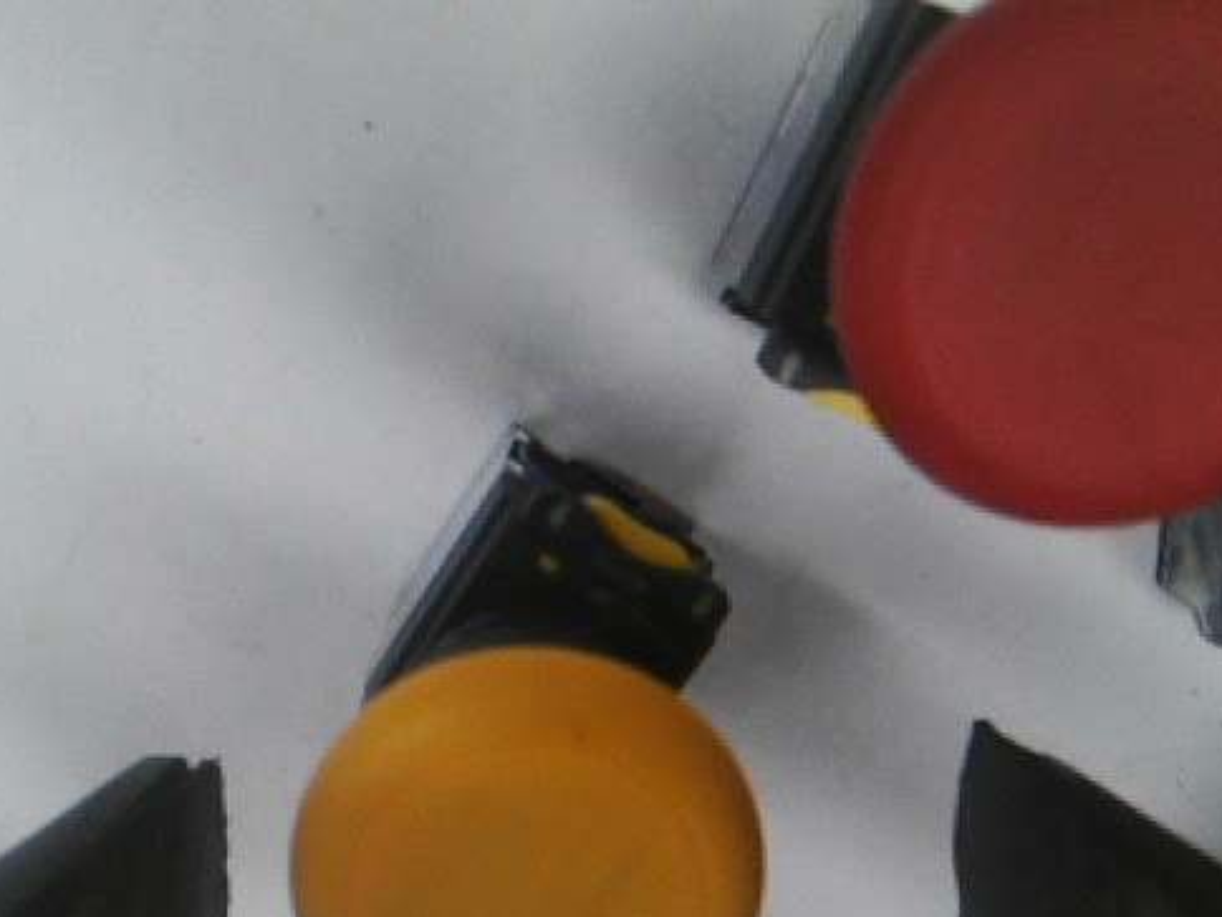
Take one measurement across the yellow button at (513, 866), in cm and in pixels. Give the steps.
Real span ~ 3.8 cm
Edge pixels: (294, 866), (761, 866)
Apparent span = 761 - 294 = 467 px
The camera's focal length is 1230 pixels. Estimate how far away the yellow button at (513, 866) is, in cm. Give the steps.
Distance = focal length * real span / apparent span = 1230 * 3.8 / 467 = 10.0 cm
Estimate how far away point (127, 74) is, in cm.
15.0
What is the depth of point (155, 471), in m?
0.165
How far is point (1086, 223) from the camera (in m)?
0.084
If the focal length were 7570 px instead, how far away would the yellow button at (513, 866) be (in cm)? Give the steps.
Distance = focal length * real span / apparent span = 7570 * 3.8 / 467 = 61.6 cm
